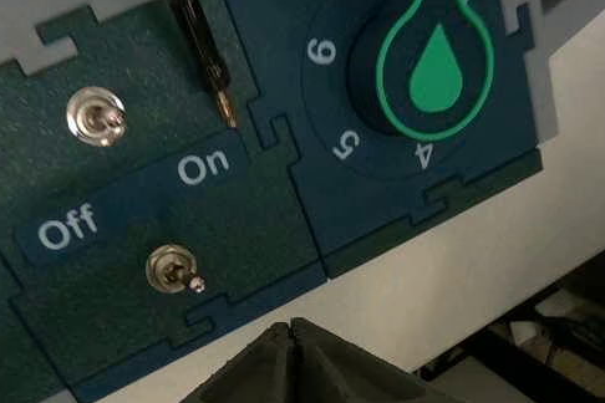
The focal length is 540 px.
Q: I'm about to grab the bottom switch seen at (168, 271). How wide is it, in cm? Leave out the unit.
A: 1.6
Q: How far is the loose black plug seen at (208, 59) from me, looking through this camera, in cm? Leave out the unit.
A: 14.9
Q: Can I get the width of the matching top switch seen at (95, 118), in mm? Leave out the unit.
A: 17
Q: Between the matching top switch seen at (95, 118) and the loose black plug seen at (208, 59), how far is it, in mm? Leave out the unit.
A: 39
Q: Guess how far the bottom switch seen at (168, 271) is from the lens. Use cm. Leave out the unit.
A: 17.9
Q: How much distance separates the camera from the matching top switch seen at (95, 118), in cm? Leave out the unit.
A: 16.0
